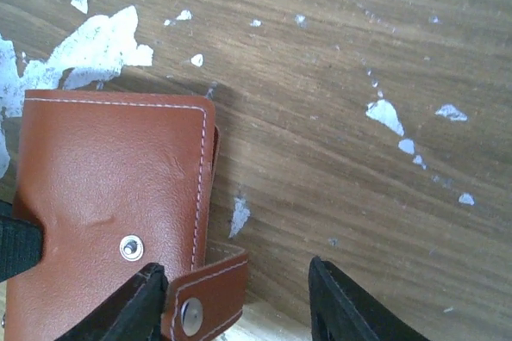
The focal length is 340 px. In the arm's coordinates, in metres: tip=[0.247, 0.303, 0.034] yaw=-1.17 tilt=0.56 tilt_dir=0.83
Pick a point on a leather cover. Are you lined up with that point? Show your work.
Leather cover: at (116, 164)
Where the gripper would land: (248, 271)
Error right in the image ≈ -0.044 m
Error up in the image ≈ 0.034 m
Image right, in the arm's axes = (cos(yaw), sin(yaw)) = (cos(-1.17), sin(-1.17)) = (0.390, -0.921)
Image up, in the arm's axes = (-sin(yaw), cos(yaw)) = (0.921, 0.390)
Move = error right · image right + error up · image up = -0.044 · (0.390, -0.921) + 0.034 · (0.921, 0.390) = (0.014, 0.054) m
Goal = tip + move = (0.247, 0.303) + (0.014, 0.054) = (0.261, 0.357) m
Distance to move = √(0.014² + 0.054²) = 0.056 m
Lined up (within 0.02 m)? 0.056 ≥ 0.02, so no
